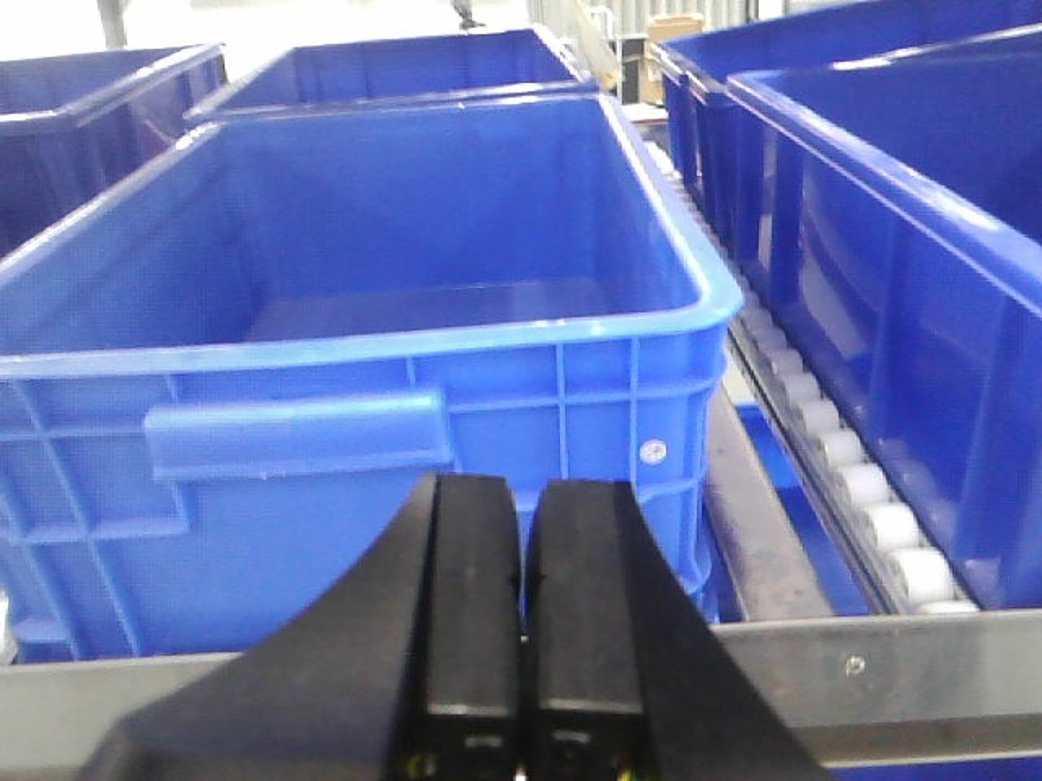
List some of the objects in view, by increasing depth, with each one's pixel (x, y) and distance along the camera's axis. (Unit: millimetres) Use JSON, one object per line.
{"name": "blue plastic bin", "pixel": [225, 373], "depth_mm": 272}
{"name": "metal roller rack", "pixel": [899, 684], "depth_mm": 347}
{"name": "blue plastic bin", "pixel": [896, 220], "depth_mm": 388}
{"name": "blue plastic bin", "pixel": [72, 127], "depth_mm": 712}
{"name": "blue plastic bin", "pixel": [696, 69], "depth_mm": 806}
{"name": "blue plastic bin", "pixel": [529, 61], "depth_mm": 1080}

